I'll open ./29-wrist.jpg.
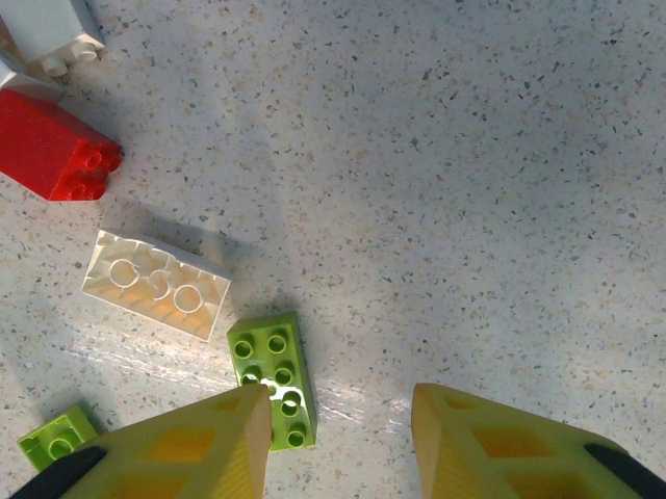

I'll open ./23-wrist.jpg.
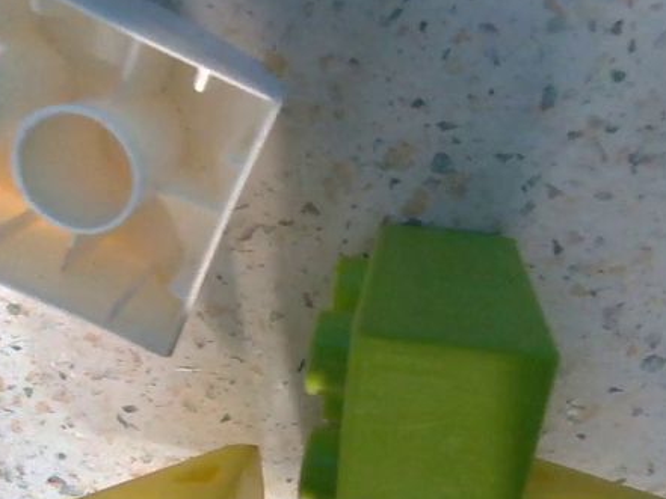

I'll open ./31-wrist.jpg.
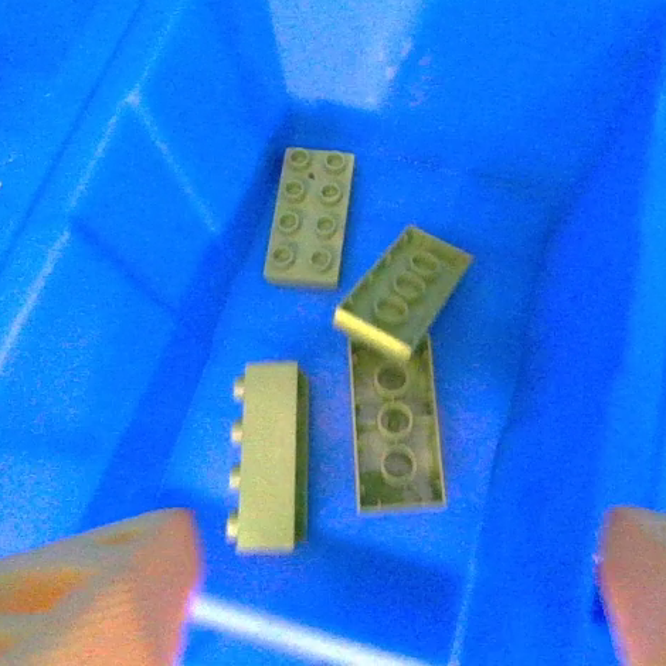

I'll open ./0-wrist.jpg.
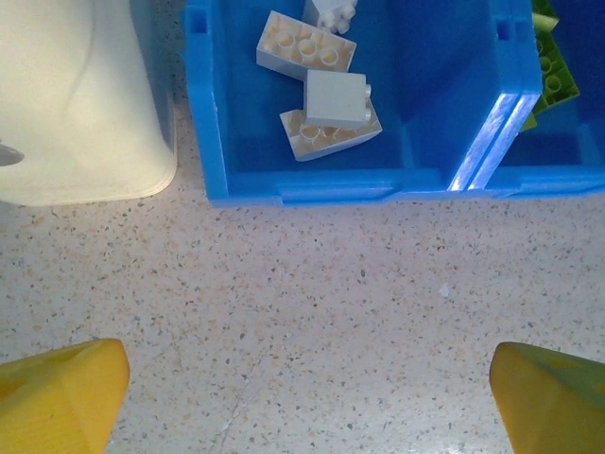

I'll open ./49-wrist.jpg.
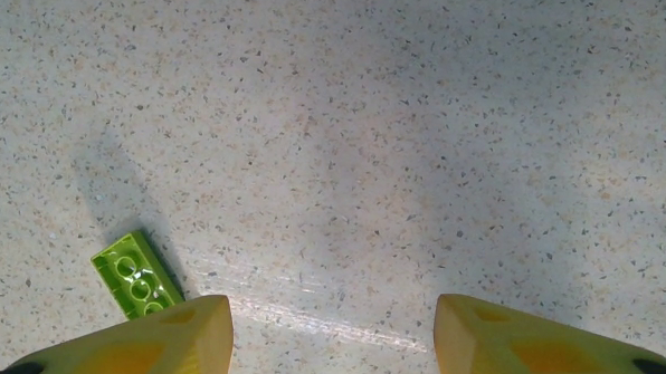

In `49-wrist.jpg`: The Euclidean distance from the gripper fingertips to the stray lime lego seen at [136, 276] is 20.8 cm.
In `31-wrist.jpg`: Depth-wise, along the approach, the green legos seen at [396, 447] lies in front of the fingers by 10.0 cm.
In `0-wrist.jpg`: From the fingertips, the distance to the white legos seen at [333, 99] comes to 18.1 cm.
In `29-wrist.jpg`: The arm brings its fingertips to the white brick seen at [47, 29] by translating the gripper 12.9 cm left, 8.2 cm up and 13.5 cm forward.
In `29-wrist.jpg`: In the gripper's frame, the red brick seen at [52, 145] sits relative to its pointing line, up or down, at 3.8 cm up.
